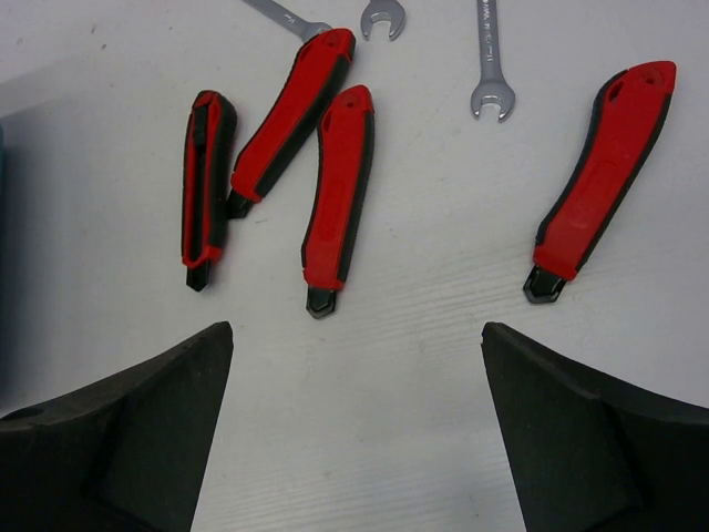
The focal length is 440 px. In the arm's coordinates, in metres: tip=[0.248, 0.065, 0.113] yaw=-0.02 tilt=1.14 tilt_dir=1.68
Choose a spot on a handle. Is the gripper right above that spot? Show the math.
Handle: pixel (632, 105)
Spot straight below the gripper: (410, 361)
Offset right in the image ≈ 0.138 m
Offset up in the image ≈ 0.139 m
Image right, in the arm's axes = (cos(yaw), sin(yaw)) = (cos(-0.02), sin(-0.02)) = (1.000, -0.020)
Image up, in the arm's axes = (-sin(yaw), cos(yaw)) = (0.020, 1.000)
Move = offset right * image right + offset up * image up = 0.138 * (1.000, -0.020) + 0.139 * (0.020, 1.000) = (0.141, 0.136) m
Goal = tip + move = (0.248, 0.065) + (0.141, 0.136) = (0.389, 0.201) m
Length of the move = sqrt(0.141^2 + 0.136^2) = 0.196 m
Lined up (within 0.02 m)? 0.196 >= 0.02, so no
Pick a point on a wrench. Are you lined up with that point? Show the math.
Wrench: pixel (394, 17)
Spot straight below the gripper: (410, 361)
Offset right in the image ≈ 0.000 m
Offset up in the image ≈ 0.253 m
Image right, in the arm's axes = (cos(yaw), sin(yaw)) = (cos(-0.02), sin(-0.02)) = (1.000, -0.020)
Image up, in the arm's axes = (-sin(yaw), cos(yaw)) = (0.020, 1.000)
Move = offset right * image right + offset up * image up = 0.000 * (1.000, -0.020) + 0.253 * (0.020, 1.000) = (0.005, 0.253) m
Goal = tip + move = (0.248, 0.065) + (0.005, 0.253) = (0.253, 0.318) m
Length of the move = sqrt(0.005^2 + 0.253^2) = 0.253 m
Lined up (within 0.02 m)? 0.253 >= 0.02, so no
